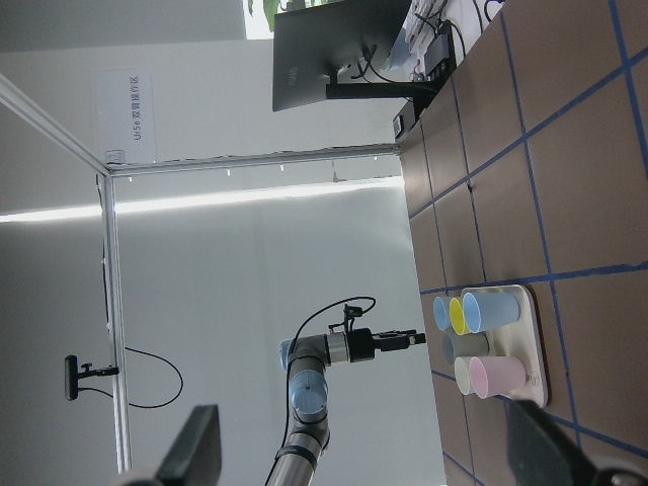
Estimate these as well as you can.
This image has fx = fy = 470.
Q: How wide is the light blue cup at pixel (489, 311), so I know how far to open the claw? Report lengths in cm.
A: 6.6 cm
